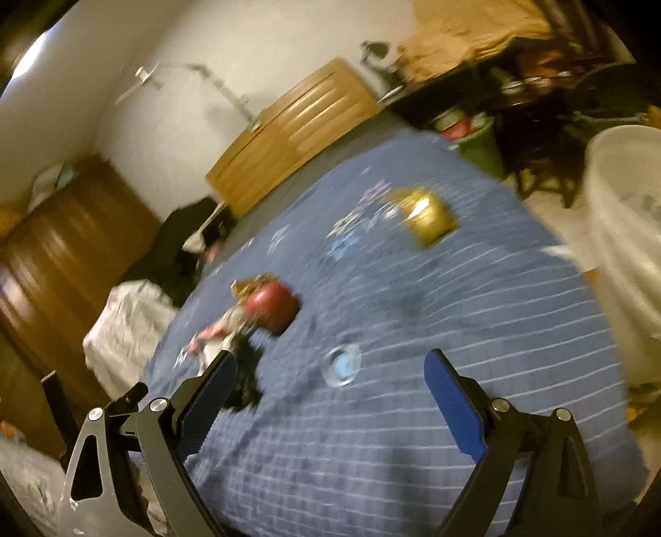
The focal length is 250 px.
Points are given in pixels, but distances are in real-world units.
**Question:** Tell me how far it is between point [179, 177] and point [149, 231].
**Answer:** Around 26.3 inches, point to point.

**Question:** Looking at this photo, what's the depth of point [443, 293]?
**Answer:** Roughly 8.0 inches.

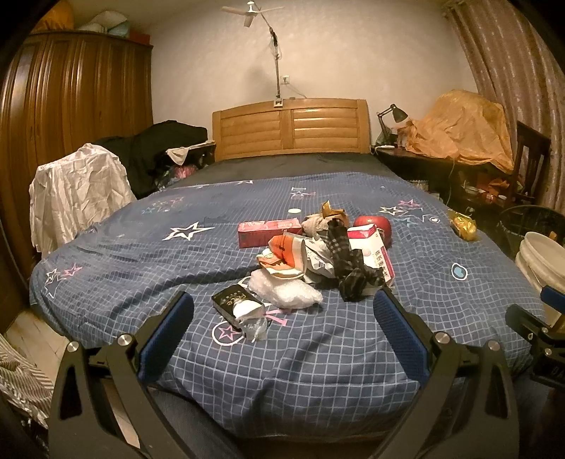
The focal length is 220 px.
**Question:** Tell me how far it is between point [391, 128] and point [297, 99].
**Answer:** Around 36.2 inches, point to point.

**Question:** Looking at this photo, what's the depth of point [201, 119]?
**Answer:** Roughly 76.9 inches.

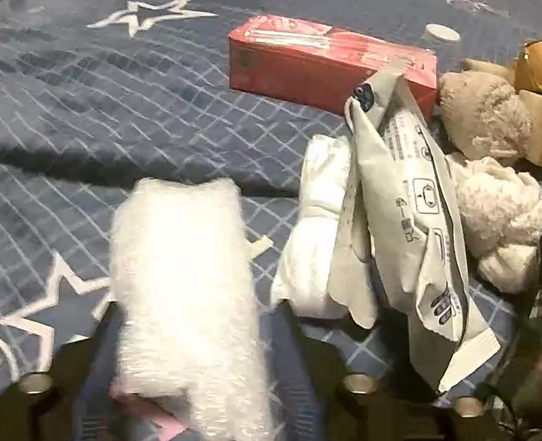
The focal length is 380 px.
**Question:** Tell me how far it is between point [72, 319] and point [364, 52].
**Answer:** Around 9.0 inches, point to point.

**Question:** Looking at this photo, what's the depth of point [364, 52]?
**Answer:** Roughly 9.1 inches.

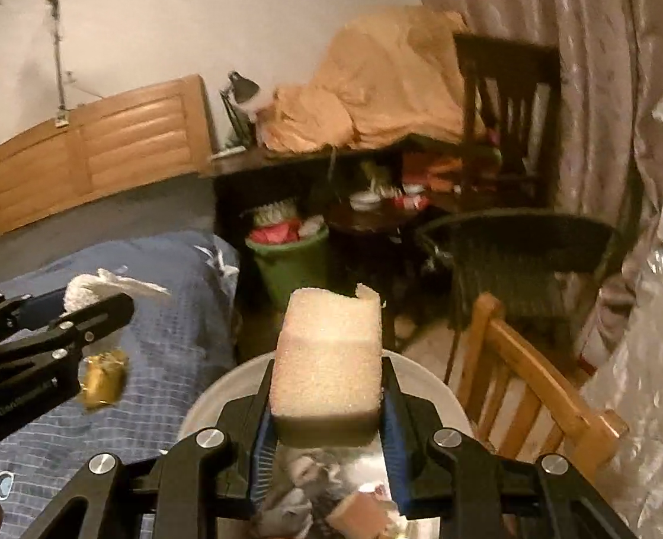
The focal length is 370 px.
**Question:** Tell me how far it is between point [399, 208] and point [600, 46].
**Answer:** Around 30.9 inches, point to point.

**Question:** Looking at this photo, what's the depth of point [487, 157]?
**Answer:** Roughly 41.7 inches.

